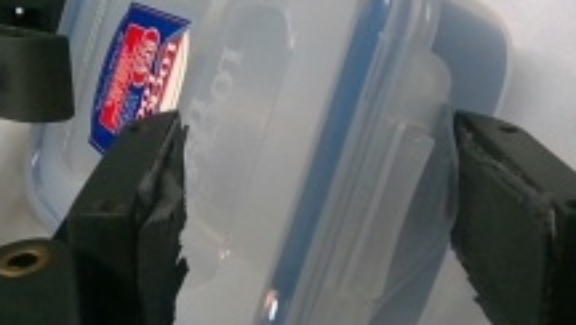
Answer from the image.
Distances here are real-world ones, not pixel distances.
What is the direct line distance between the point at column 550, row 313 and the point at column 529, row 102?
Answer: 6.6 centimetres
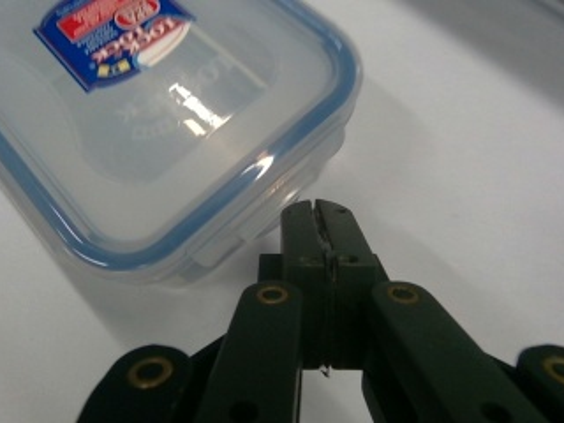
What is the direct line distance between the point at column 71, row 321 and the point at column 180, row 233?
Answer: 7.1 centimetres
